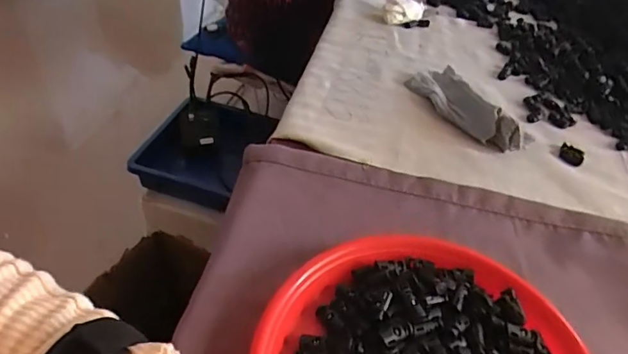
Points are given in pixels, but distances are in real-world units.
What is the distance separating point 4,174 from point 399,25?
1600 millimetres

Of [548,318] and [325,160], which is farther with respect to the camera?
[325,160]

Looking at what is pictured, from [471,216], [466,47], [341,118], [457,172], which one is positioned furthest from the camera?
[466,47]

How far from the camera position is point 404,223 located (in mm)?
505

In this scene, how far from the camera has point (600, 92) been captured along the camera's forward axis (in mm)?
678

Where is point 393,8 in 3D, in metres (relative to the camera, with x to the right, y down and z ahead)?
(0.132, -0.278, 0.806)

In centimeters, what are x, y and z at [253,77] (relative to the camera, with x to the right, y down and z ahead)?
(-13.6, -22.4, 109.8)

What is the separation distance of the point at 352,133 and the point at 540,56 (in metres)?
0.36

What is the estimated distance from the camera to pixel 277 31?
3.601 feet

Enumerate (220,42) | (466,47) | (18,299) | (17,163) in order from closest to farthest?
(18,299), (466,47), (220,42), (17,163)

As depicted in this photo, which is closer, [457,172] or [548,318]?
[548,318]

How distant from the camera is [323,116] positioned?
621 mm

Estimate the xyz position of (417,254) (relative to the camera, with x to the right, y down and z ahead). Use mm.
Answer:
(94, 70, 443)

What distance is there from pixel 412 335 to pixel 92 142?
175.7cm

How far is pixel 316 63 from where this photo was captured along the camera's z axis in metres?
0.71

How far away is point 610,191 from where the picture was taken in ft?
1.85

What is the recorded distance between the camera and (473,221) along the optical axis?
1.670ft

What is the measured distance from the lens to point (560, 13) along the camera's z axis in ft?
2.86

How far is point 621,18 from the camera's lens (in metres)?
0.80

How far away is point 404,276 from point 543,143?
0.31m

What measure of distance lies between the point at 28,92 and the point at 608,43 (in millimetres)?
1818

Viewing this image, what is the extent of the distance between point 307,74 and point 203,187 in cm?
31.6

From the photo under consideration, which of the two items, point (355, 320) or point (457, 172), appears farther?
point (457, 172)
